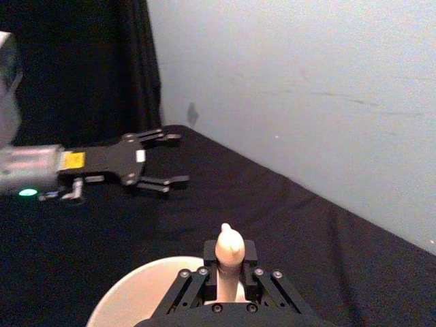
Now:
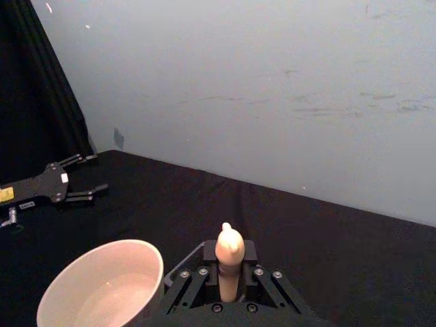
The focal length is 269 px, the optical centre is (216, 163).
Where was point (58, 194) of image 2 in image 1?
[131, 175]
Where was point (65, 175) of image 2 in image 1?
[140, 152]
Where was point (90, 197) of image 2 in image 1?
[166, 189]
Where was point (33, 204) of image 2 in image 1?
[100, 178]
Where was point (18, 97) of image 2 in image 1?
[103, 51]
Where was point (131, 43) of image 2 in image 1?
[240, 9]
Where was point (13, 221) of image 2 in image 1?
[78, 195]
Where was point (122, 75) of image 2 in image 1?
[217, 46]
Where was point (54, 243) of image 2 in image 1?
[110, 220]
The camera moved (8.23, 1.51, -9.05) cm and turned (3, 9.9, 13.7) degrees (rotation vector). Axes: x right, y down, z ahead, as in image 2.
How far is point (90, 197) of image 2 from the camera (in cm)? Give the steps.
Match in image 1: (166, 189)
Lens distortion: small
Corrected for the turn = (166, 189) rotated by (-3, -9.9, -13.7) degrees = (126, 222)
Disparity in x = 126 − 90 = 36 px
Pixels from centre = 126 − 216 = -90 px
Depth = (focal length × move right − pixels from centre × move ahead) ÷ disparity = (269 × 8.23 − (-90) × (-9.05)) ÷ 36 = (2213.87 − 814.5) ÷ 36 = 1399.37 ÷ 36 = 38.9 cm
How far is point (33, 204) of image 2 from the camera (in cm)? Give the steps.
Match in image 1: (100, 178)
Lens distortion: small
Corrected for the turn = (100, 178) rotated by (-3, -9.9, -13.7) degrees = (49, 230)
Disparity in y = 230 − 204 = 26 px
Pixels from centre = 230 − 163 = 67 px
Depth = (focal length × move down − pixels from centre × move ahead) ÷ disparity = (269 × 1.51 − 67 × (-9.05)) ÷ 26 = (406.19 − (-606.35)) ÷ 26 = 1012.54 ÷ 26 = 38.9 cm
